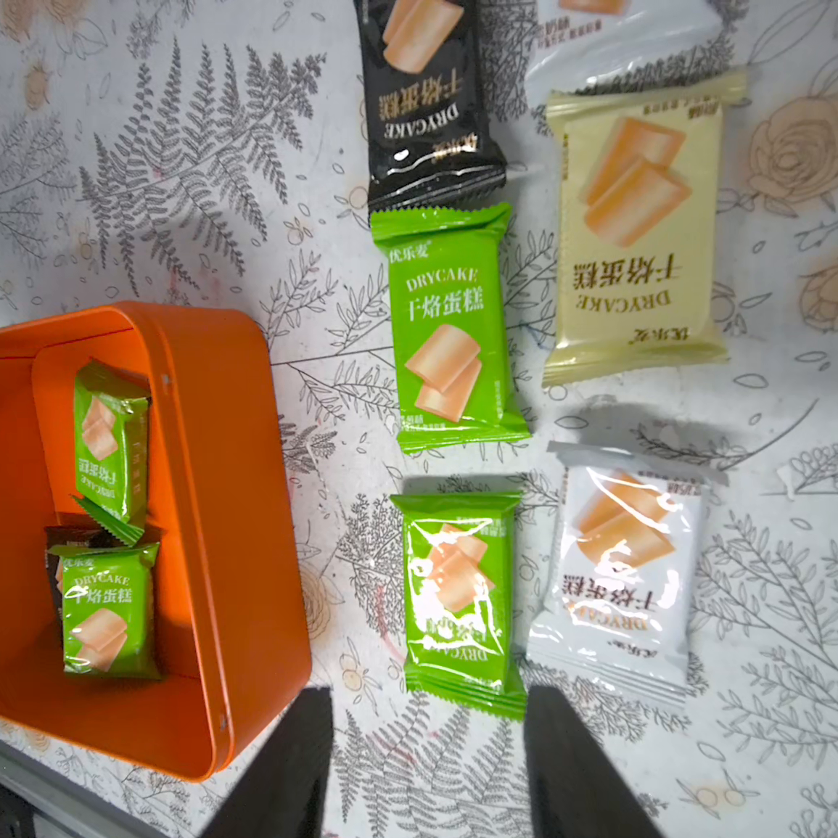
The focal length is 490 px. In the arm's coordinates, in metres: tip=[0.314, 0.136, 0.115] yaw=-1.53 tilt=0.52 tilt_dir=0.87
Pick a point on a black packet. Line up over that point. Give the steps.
Black packet: pixel (437, 161)
Where the gripper would land: (533, 547)
Error right in the picture ≈ -0.033 m
Error up in the picture ≈ 0.127 m
Picture right, in the arm's axes = (cos(yaw), sin(yaw)) = (cos(-1.53), sin(-1.53)) = (0.041, -0.999)
Picture up, in the arm's axes = (-sin(yaw), cos(yaw)) = (0.999, 0.041)
Move = error right × picture right + error up × picture up = -0.033 × (0.041, -0.999) + 0.127 × (0.999, 0.041) = (0.126, 0.038) m
Goal = tip + move = (0.314, 0.136) + (0.126, 0.038) = (0.440, 0.174) m
Length of the move = √(0.126² + 0.038²) = 0.132 m
Lined up already (within 0.02 m)? 0.132 ≥ 0.02, so no
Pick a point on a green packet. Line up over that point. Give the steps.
Green packet: pixel (437, 243)
Where the gripper would land: (533, 547)
Error right in the picture ≈ -0.033 m
Error up in the picture ≈ 0.102 m
Picture right, in the arm's axes = (cos(yaw), sin(yaw)) = (cos(-1.53), sin(-1.53)) = (0.041, -0.999)
Picture up, in the arm's axes = (-sin(yaw), cos(yaw)) = (0.999, 0.041)
Move = error right × picture right + error up × picture up = -0.033 × (0.041, -0.999) + 0.102 × (0.999, 0.041) = (0.101, 0.037) m
Goal = tip + move = (0.314, 0.136) + (0.101, 0.037) = (0.415, 0.173) m
Length of the move = √(0.101² + 0.037²) = 0.108 m
Lined up already (within 0.02 m)? 0.108 ≥ 0.02, so no
